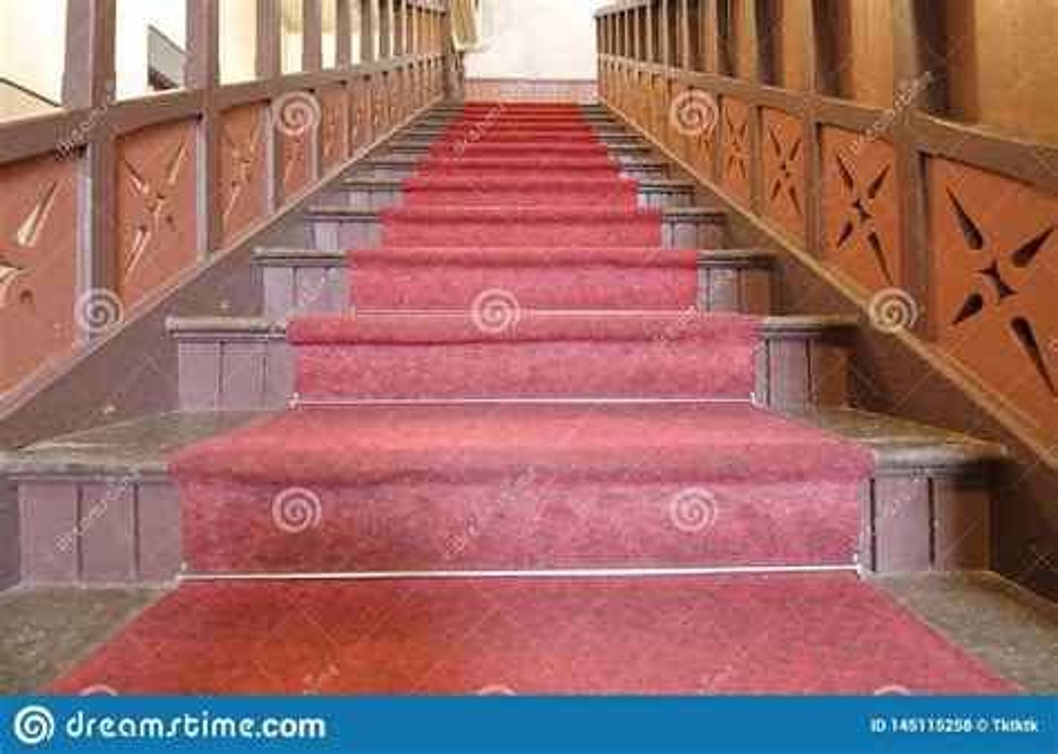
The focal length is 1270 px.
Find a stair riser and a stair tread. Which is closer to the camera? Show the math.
Stair riser: at (157, 529), depth ≈ 206.2 cm
Stair tread: at (280, 324), depth ≈ 250.6 cm
Comparison: 206.2 < 250.6
Closer to the camera: stair riser
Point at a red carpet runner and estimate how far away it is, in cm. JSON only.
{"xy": [527, 474], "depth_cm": 206.9}
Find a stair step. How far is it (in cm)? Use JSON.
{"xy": [268, 360], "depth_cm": 252.3}
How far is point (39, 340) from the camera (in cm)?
217.5
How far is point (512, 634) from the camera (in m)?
1.894
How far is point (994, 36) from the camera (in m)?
2.208
